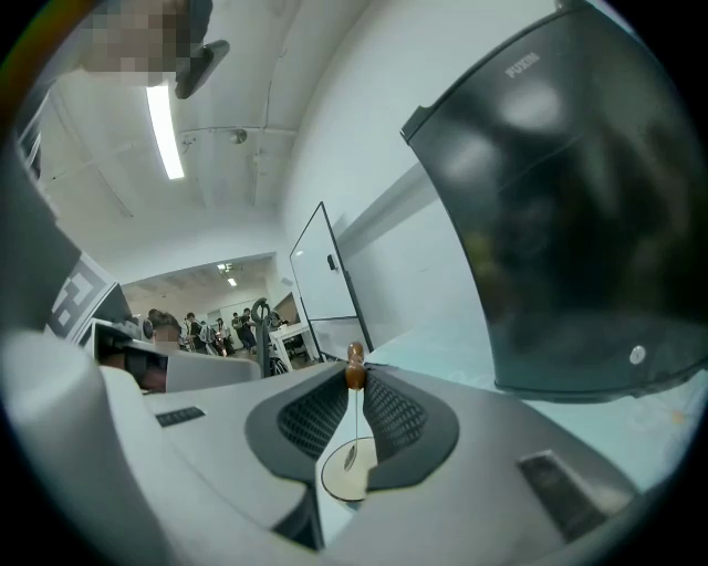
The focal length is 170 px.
> Estimate the distance between the camera and pixel [305, 283].
(A) 0.61 m
(B) 1.76 m
(C) 1.24 m
(D) 0.87 m
B
> Camera distance of pixel [485, 376]?
(A) 0.12 m
(B) 0.26 m
(C) 0.06 m
(D) 0.55 m
B
> Tell me the distance from the camera to pixel [314, 244].
(A) 1.38 m
(B) 3.01 m
A
> How far apart are pixel [289, 164] and pixel [485, 376] in real space, point to point?
(A) 2.68 m
(B) 11.73 m
(C) 5.61 m
(D) 1.28 m
A
